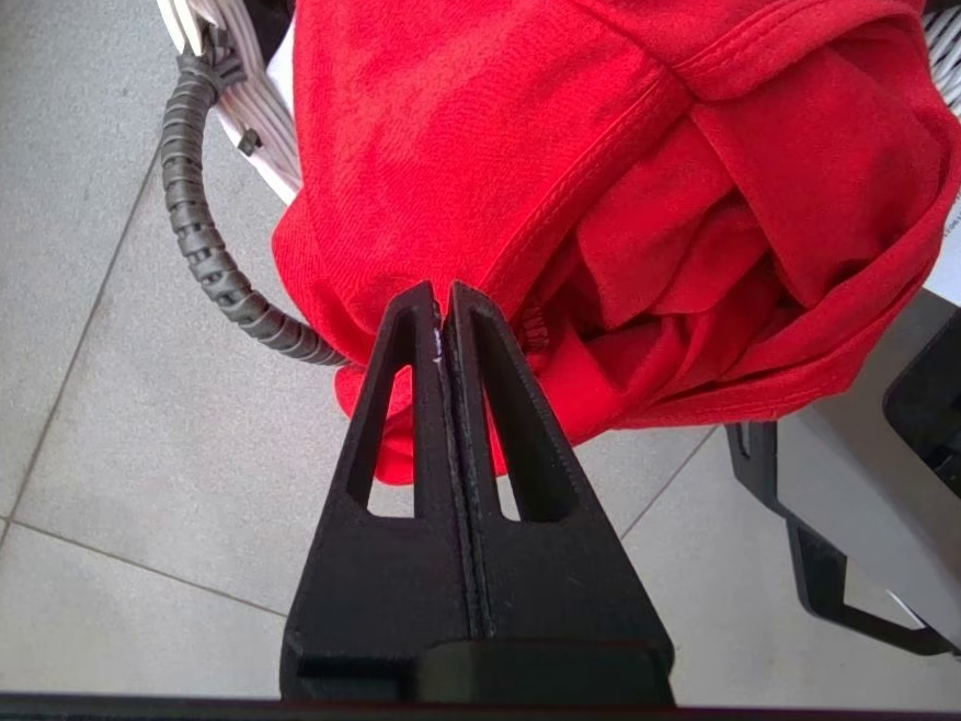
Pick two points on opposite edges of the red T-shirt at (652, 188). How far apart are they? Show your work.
True size ≈ 17.5 cm
Endpoints: (301, 188), (958, 188)
Apparent size = 958 - 301 = 657 px
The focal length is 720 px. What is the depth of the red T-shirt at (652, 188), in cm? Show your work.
Depth = focal length × true size / apparent size = 720 × 17.5 / 657 = 19.2 cm
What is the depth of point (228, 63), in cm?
26.6
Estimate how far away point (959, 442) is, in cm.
49.9
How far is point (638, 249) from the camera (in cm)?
19.0
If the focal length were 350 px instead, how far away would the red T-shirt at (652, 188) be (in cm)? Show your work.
Depth = focal length × true size / apparent size = 350 × 17.5 / 657 = 9.3 cm
